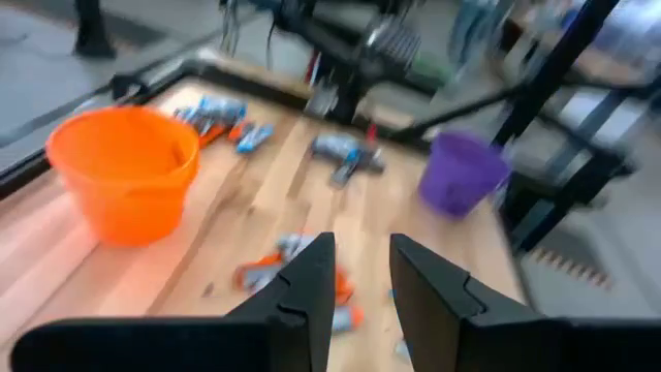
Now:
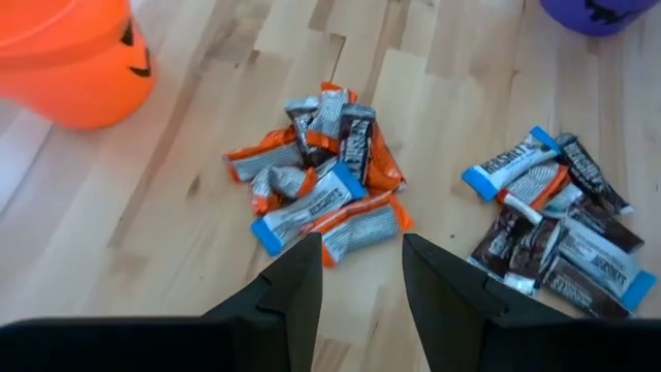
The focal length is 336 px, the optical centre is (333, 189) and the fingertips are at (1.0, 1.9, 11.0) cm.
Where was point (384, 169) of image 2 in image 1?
[341, 284]
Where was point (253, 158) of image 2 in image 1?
[255, 270]
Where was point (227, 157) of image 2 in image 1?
[240, 267]
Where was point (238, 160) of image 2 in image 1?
[245, 270]
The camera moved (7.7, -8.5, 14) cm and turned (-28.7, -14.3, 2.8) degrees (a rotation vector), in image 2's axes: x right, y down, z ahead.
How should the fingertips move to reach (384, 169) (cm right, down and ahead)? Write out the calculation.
Same point in image 1: (341, 284)
Lens distortion: small
Corrected for the turn = (341, 284) rotated by (28.7, 14.3, -2.8) degrees = (429, 109)
Parallax in y = 109 - 169 = -60 px
Pixels from centre = 109 - 189 = -80 px
Depth = (focal length * move down - pixels from centre * move ahead) / parallax = (336 * (-8.5) - (-80) * 14) / (-60) = (-2856 - (-1120)) / (-60) = -1736 / (-60) = 28.9 cm
Right of the camera = (x - centre x) * depth / focal length = (384 - 333) * 28.9 / 336 = 4.4 cm
Down from the camera = (y - centre y) * depth / focal length = (169 - 189) * 28.9 / 336 = -1.7 cm
Offset = (right, down, depth) - fingertips = (4.4, -1.7, 28.9) - (1.0, 1.9, 11.0) = (3.4, -3.6, 17.9) cm
Between the fingers? no
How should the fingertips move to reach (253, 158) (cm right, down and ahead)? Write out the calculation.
Same point in image 1: (255, 270)
Lens distortion: small
Corrected for the turn = (255, 270) rotated by (28.7, 14.3, -2.8) degrees = (341, 99)
Parallax in x = 341 - 253 = 88 px
Pixels from centre = 341 - 333 = 8 px
Depth = (focal length * move right - pixels from centre * move ahead) / parallax = (336 * 7.7 - 8 * 14) / 88 = (2587.2 - 112) / 88 = 2475.2 / 88 = 28.1 cm
Right of the camera = (x - centre x) * depth / focal length = (253 - 333) * 28.1 / 336 = -6.7 cm
Down from the camera = (y - centre y) * depth / focal length = (158 - 189) * 28.1 / 336 = -2.6 cm
Offset = (right, down, depth) - fingertips = (-6.7, -2.6, 28.1) - (1.0, 1.9, 11.0) = (-7.7, -4.5, 17.1) cm
Between the fingers? no
